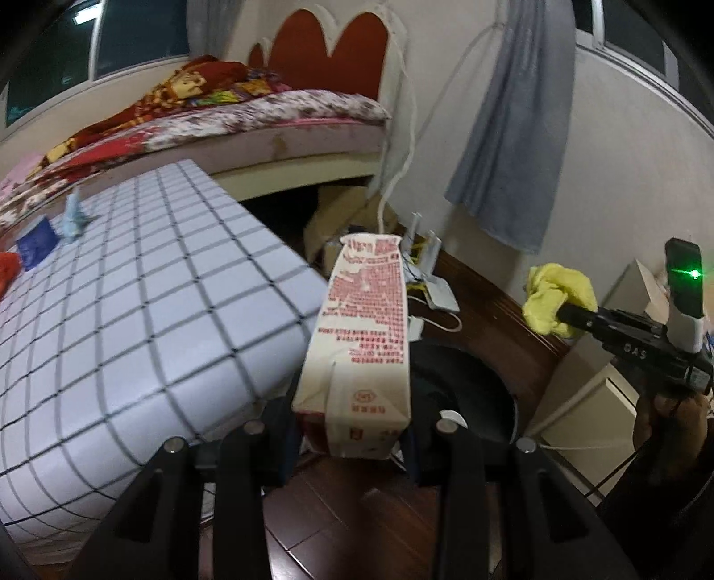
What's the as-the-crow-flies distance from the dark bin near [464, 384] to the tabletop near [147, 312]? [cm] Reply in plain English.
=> About 48.7 centimeters.
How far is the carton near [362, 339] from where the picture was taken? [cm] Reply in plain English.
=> The carton near [362, 339] sits about 10.2 centimeters away.
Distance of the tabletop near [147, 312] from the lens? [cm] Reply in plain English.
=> I'd say 15.5 centimeters.
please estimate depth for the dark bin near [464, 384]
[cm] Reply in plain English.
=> Its depth is about 45.6 centimeters.
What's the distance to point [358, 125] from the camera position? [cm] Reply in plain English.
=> 76.7 centimeters.
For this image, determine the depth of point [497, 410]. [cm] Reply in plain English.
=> Around 38.4 centimeters.
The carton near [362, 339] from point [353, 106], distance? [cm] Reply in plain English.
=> About 89.6 centimeters apart.
